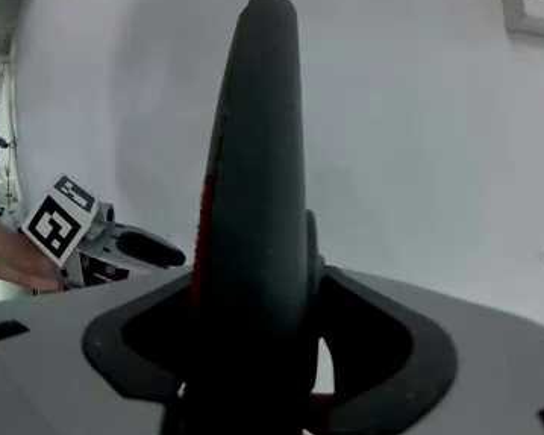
Which one is deeper in the image, the point at <115, 134> or the point at <164, 15>?
the point at <115, 134>
So how far away from us is the point at <328, 56> in this picture, in mm?
196mm
Along the viewing direction, how far away is the point at <332, 247>, in mm?
286mm
From the camera, how far is the point at <141, 120>, in mm?
370mm
